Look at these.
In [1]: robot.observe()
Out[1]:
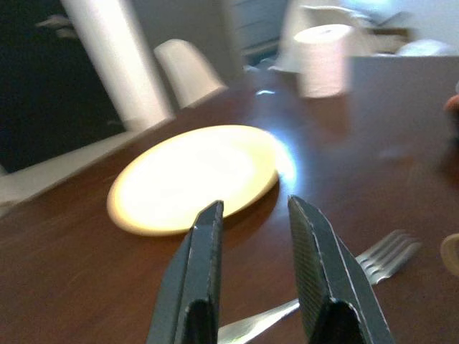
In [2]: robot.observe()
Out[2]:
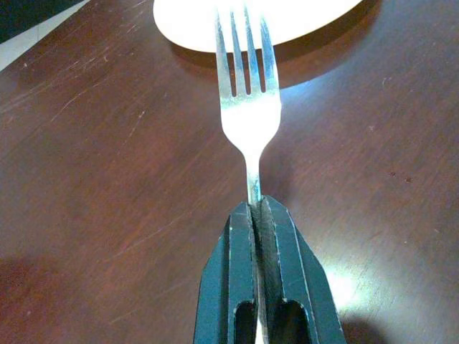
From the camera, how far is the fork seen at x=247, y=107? 4.6 in
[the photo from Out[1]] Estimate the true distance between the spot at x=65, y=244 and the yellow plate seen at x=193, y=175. 6.4 in
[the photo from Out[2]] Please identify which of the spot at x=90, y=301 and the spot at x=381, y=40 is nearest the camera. The spot at x=90, y=301
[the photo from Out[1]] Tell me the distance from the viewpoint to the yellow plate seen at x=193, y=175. 14.7 in
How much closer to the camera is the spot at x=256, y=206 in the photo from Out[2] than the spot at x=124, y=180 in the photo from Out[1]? 10.7 in
